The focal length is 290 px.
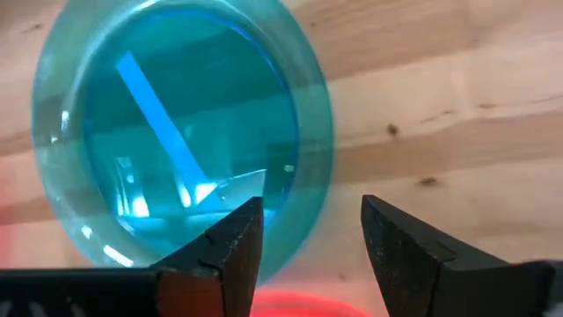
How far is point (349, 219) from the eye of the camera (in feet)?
0.40

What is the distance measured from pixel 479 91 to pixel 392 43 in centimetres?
3.6

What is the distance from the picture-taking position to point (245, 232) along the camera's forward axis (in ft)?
0.24

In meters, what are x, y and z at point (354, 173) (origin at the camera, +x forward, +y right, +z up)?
(0.119, 0.028, -0.005)

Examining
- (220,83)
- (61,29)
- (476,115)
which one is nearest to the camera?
(476,115)

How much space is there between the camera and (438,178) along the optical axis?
11.0 centimetres

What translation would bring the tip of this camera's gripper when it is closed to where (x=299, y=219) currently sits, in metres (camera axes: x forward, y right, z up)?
(0.019, -0.005, -0.008)

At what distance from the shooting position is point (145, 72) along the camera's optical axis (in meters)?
0.14

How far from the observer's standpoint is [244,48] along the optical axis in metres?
0.12

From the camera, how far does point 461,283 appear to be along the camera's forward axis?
0.05m

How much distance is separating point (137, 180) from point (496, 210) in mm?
163

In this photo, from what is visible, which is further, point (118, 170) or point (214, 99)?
point (118, 170)

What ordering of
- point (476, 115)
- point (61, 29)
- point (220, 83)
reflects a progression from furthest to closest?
point (61, 29) → point (220, 83) → point (476, 115)

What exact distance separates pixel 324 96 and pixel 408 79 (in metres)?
0.03

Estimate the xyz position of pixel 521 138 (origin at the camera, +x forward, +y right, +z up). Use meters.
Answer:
(0.101, 0.083, 0.008)

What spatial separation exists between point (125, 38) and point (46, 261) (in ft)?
0.48

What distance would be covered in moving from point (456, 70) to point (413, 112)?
0.02 meters

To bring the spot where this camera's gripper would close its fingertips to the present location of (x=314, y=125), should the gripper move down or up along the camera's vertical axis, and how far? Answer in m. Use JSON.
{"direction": "up", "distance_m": 0.033}

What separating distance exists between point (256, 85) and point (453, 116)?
8.0 centimetres

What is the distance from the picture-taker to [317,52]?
11.7 centimetres

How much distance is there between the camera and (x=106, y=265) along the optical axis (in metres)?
0.16

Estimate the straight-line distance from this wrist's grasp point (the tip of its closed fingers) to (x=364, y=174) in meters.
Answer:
0.03

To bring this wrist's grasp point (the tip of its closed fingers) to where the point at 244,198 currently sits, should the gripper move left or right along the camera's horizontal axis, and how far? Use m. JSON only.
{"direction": "left", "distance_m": 0.031}

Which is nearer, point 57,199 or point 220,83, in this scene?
point 220,83

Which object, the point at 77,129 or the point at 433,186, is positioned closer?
the point at 433,186

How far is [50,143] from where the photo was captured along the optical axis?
6.42 inches

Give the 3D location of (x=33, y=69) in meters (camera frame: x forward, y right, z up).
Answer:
(0.159, -0.143, 0.051)
